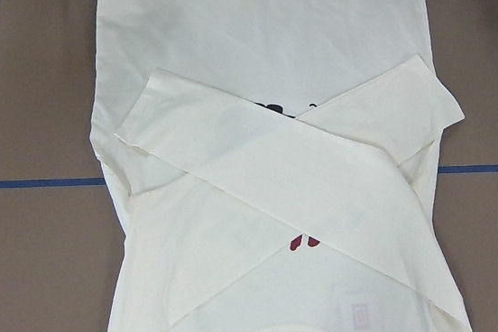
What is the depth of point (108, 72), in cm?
88.3
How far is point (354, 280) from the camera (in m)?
0.78
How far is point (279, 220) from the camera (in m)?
0.81
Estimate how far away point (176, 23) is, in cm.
92.4
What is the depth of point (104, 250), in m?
0.79
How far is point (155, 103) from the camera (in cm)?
86.7
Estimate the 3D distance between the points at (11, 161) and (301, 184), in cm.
38.7
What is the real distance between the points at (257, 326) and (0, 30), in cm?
56.1
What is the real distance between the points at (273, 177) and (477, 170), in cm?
27.9
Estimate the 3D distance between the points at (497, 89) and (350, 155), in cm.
24.3
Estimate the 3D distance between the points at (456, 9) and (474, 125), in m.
0.19
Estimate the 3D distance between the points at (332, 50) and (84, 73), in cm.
35.6
